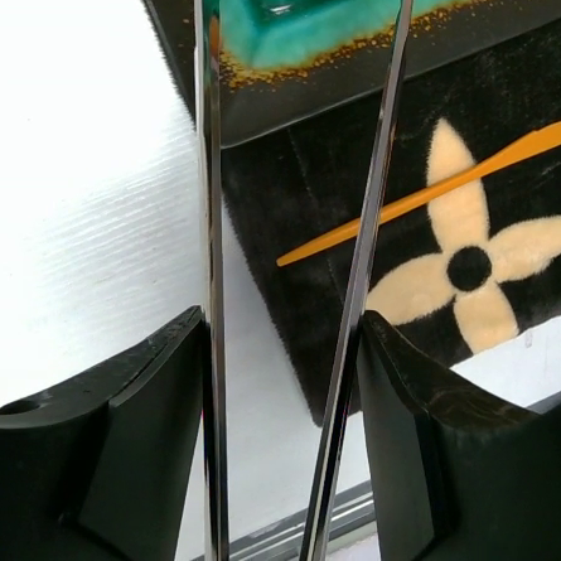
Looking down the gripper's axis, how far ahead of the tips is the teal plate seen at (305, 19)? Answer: About 14cm along the axis.
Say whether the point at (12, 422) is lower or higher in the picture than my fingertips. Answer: The point at (12, 422) is lower in the picture.
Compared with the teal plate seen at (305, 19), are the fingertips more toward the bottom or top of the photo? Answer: The fingertips are closer to the bottom edge than the teal plate seen at (305, 19).
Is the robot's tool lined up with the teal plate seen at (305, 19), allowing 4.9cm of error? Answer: Yes.
